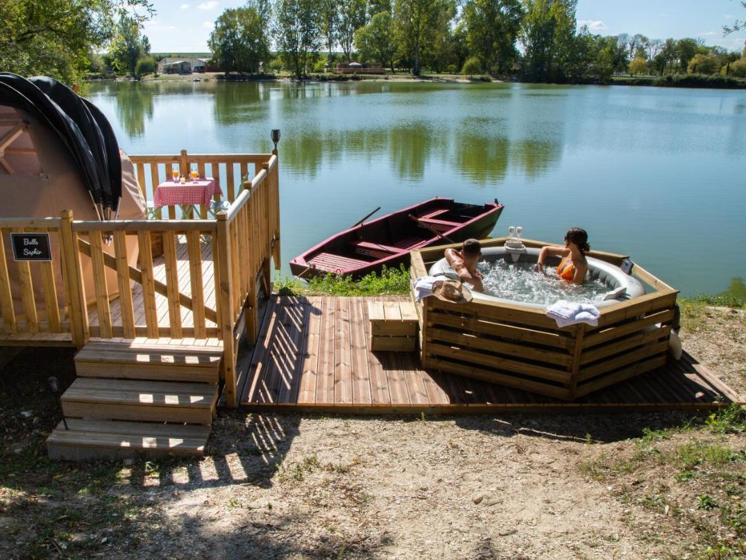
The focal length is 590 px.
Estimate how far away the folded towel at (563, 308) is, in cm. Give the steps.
Opposite edges: (546, 309), (580, 309)
True size: about 31.3 cm
Apparent size = 580 - 546 = 34 px
Distance = focal length * true size / apparent size = 590 * 31.3 / 34 = 543.1 cm
